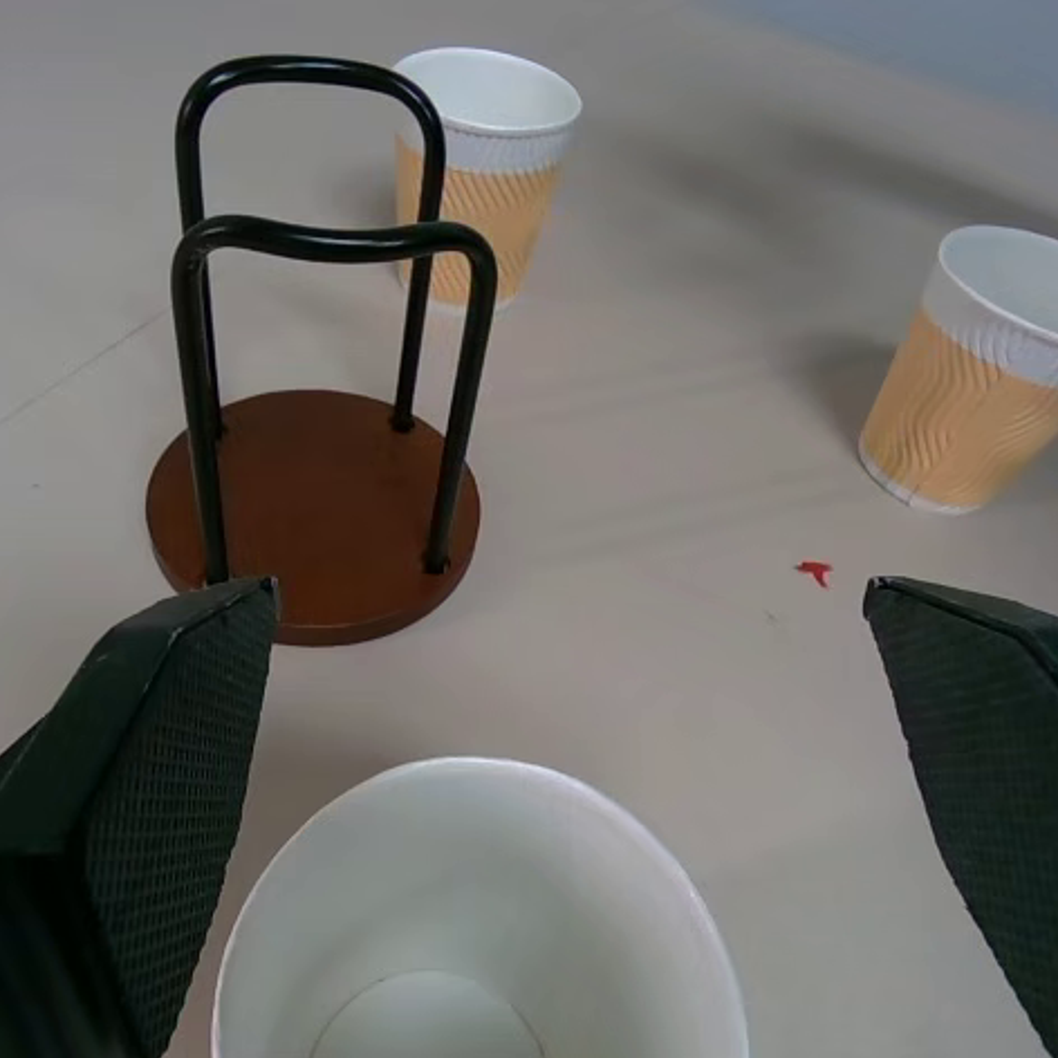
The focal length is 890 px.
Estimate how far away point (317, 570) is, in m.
0.266
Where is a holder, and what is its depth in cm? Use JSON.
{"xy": [258, 458], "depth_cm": 29.4}
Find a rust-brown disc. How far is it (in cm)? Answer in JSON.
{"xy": [328, 492], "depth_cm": 28.7}
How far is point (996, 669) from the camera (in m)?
0.079
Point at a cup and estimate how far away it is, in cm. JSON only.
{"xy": [960, 415], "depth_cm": 29.9}
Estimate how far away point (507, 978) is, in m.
0.199
